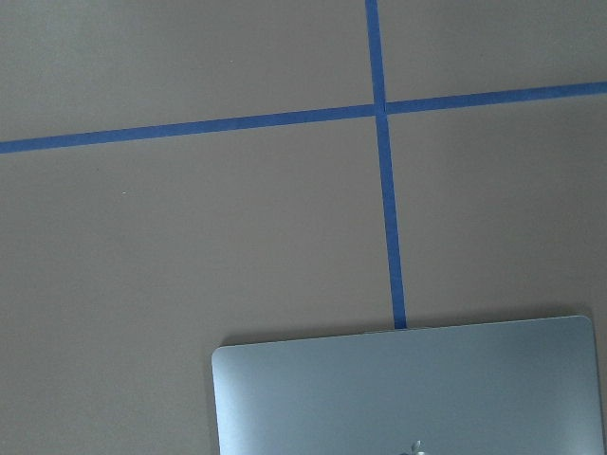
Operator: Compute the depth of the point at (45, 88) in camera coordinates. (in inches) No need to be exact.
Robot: Roughly 15 inches.
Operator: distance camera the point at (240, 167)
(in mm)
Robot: Somewhere near 376 millimetres.
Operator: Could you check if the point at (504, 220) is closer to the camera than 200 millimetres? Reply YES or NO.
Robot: NO
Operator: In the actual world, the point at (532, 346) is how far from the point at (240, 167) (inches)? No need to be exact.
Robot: They're about 11 inches apart.
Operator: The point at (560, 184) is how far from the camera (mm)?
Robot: Somewhere near 363 millimetres.
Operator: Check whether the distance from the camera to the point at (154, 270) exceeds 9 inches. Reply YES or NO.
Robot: YES
